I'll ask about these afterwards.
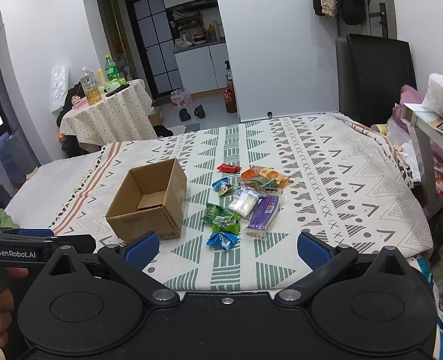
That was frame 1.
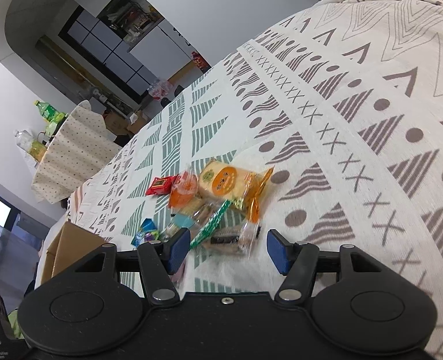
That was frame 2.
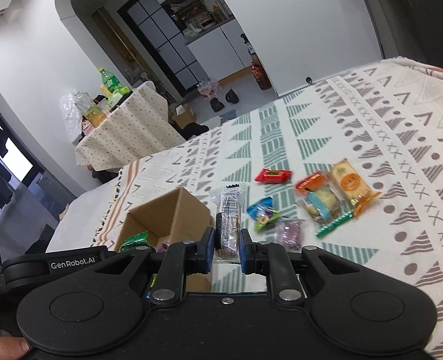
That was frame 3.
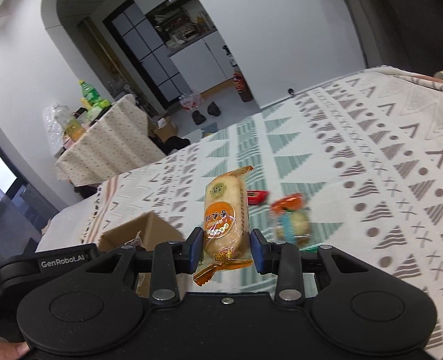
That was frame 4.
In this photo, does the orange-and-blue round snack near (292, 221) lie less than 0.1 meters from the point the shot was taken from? No.
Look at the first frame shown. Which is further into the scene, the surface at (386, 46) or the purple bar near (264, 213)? surface at (386, 46)
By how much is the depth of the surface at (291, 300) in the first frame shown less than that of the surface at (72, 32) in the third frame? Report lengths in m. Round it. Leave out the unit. 1.10
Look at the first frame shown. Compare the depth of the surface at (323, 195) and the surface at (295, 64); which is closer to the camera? surface at (323, 195)
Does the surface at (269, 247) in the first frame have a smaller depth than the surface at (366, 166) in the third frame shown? No.
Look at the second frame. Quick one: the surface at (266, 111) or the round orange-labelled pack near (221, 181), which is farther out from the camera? surface at (266, 111)
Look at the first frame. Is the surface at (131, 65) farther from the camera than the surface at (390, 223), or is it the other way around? surface at (131, 65)
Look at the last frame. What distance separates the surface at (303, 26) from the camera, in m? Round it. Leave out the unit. 1.06
